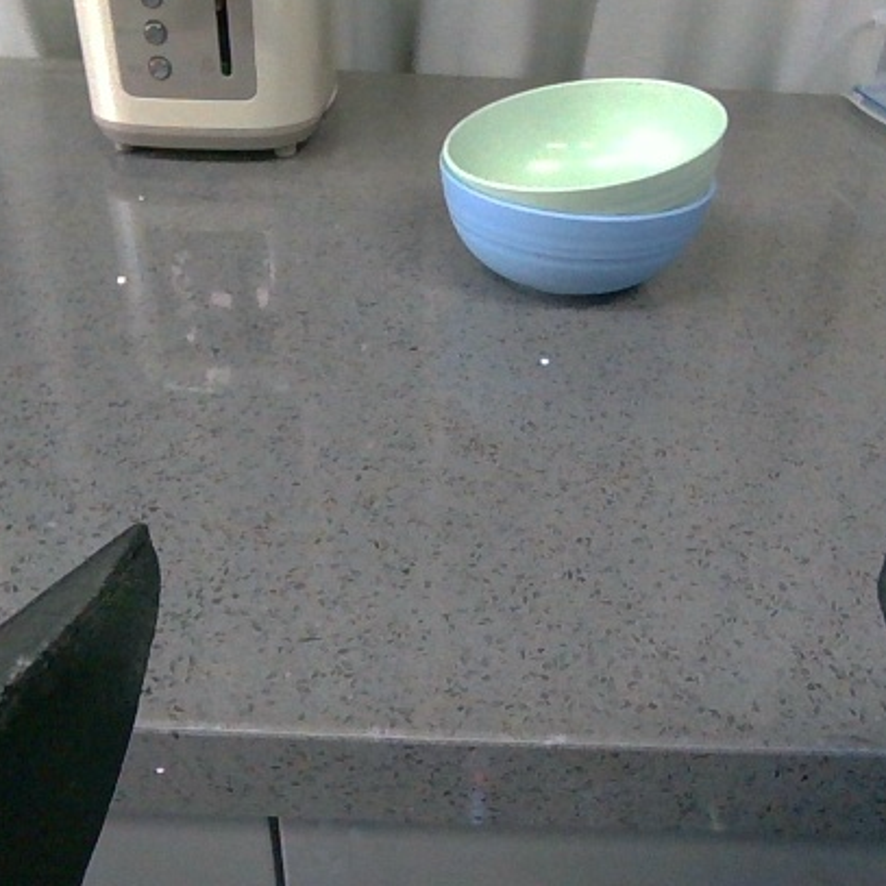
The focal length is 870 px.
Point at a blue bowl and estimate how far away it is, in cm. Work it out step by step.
Pixel: (558, 253)
Edge pixels: (454, 225), (686, 242)
Apparent size = √((686 - 454)² + (242 - 225)²) = 233 px
Physical size ≈ 11.0 cm
Depth = focal length × physical size / apparent size = 870 × 11.0 / 233 = 41.1 cm
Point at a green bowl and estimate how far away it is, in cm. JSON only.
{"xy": [617, 144], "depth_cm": 47.4}
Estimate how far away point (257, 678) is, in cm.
23.5
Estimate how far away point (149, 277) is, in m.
0.433
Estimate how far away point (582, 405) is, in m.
0.351
